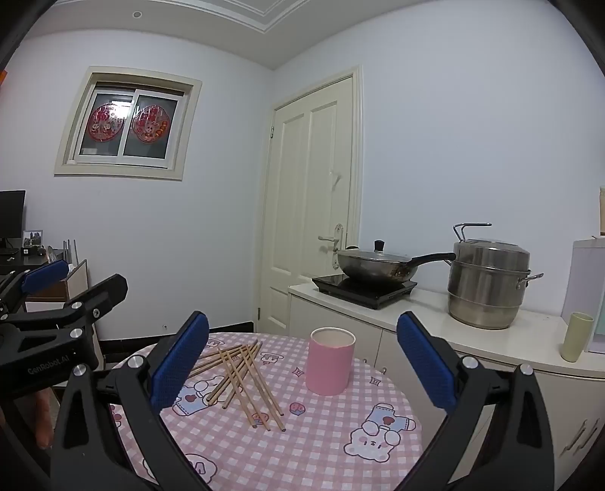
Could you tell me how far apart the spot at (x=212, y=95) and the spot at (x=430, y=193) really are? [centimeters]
Around 172.4 centimeters, point to point.
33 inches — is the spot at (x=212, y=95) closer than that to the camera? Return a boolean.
false
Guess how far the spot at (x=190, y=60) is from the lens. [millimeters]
Its depth is about 1299 millimeters.
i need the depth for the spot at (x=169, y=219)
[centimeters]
It's roughly 145.3 centimeters from the lens.
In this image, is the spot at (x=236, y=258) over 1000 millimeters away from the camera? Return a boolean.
true
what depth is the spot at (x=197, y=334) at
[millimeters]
Depth: 92 millimeters.
